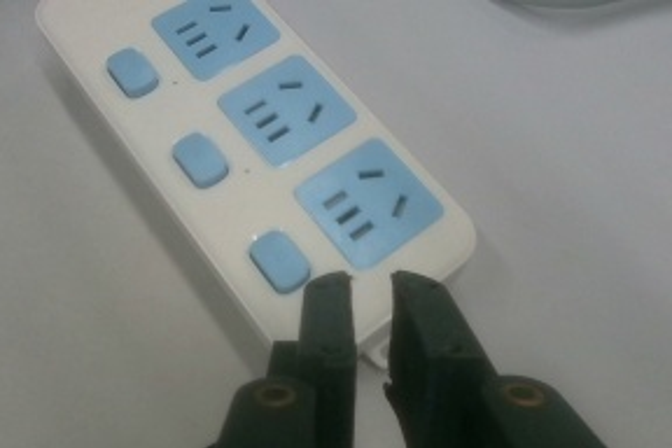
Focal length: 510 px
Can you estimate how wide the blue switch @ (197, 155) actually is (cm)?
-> 1.3 centimetres
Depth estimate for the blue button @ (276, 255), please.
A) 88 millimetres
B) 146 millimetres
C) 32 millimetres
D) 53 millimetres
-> B) 146 millimetres
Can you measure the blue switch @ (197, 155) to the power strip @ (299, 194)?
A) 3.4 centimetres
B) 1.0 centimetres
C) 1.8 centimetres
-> A) 3.4 centimetres
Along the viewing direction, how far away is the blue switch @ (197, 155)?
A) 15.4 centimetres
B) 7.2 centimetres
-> A) 15.4 centimetres
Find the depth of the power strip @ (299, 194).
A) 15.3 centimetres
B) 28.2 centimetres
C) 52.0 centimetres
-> A) 15.3 centimetres
